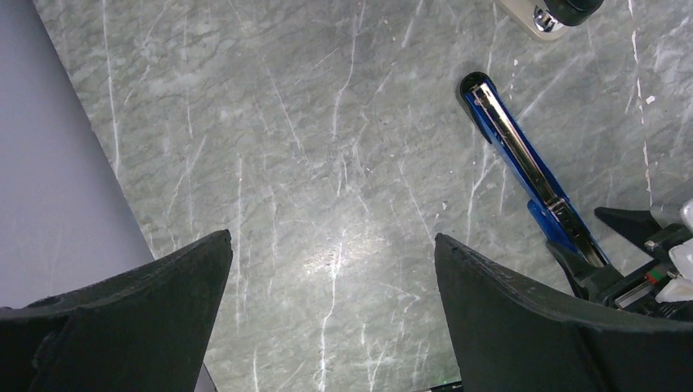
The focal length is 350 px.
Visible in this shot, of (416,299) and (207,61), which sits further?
(416,299)

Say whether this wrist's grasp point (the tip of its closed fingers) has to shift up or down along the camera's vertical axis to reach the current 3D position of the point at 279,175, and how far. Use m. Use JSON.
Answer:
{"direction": "up", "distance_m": 0.039}

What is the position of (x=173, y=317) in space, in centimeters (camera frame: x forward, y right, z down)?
(10.0, -4.9, 3.4)

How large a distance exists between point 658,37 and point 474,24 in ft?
0.52

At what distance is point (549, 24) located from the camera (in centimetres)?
30.2

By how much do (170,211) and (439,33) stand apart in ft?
1.03

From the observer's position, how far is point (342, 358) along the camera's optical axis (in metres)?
0.40

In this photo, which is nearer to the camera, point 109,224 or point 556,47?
point 556,47

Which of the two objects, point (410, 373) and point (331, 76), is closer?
point (331, 76)

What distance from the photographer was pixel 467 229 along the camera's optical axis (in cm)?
35.6

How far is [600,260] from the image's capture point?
0.33m

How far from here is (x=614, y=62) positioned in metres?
0.31

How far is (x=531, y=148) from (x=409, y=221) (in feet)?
0.43

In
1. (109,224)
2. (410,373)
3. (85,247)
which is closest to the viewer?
(85,247)

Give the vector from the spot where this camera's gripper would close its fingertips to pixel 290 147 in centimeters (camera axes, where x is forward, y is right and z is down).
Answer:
(19.4, -4.7, -6.7)

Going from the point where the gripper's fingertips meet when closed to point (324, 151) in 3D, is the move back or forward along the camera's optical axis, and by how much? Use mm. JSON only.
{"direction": "forward", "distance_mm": 193}

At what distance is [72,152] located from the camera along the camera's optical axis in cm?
34.2

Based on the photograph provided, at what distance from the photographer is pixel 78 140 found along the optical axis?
346mm

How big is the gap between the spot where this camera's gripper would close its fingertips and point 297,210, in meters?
0.21

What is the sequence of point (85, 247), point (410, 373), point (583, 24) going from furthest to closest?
point (410, 373), point (85, 247), point (583, 24)

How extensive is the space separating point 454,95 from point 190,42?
24.8 cm

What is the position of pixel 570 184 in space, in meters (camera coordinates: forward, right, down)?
(0.340, 0.219, -0.014)

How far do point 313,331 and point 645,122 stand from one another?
38.9cm

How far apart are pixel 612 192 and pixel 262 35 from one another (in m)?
0.36

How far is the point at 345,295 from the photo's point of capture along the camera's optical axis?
381mm

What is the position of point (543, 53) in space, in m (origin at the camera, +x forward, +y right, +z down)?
(0.312, 0.177, -0.129)

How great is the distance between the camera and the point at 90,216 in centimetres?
34.5
